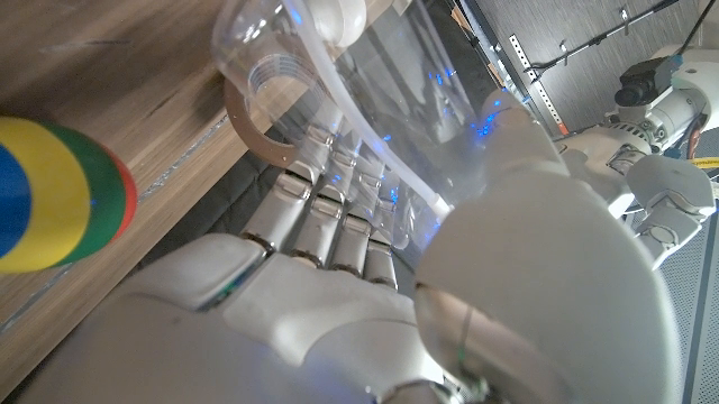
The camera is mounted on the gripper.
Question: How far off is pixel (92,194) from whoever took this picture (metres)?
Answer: Roughly 0.102 m from the viewpoint.

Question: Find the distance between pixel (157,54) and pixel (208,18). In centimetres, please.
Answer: They're about 3.8 cm apart.

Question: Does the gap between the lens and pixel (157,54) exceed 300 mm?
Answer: No.

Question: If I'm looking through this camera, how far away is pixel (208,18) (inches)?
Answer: That's 6.4 in.

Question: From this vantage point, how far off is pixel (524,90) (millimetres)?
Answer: The camera is 2024 mm from pixel (524,90).

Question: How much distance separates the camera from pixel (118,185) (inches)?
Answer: 4.5 in, roughly.

